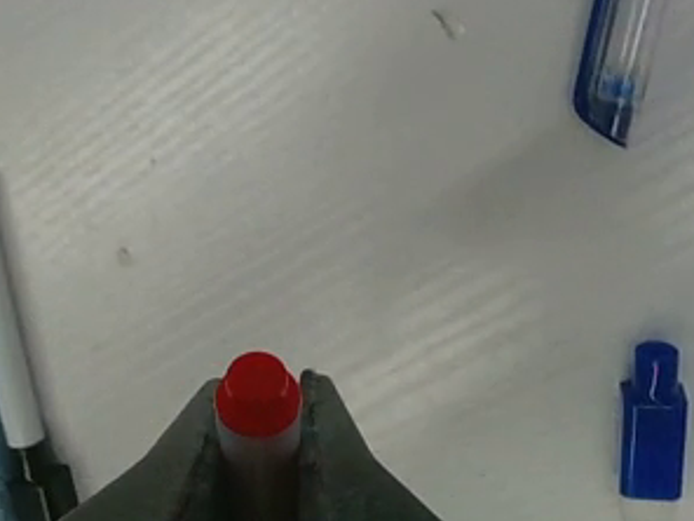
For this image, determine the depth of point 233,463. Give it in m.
0.116m
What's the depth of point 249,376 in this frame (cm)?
11.7cm
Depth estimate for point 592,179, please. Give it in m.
0.192m
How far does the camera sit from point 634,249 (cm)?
19.5cm
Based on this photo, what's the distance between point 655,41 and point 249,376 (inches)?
4.3in
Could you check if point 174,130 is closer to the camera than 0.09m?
nope
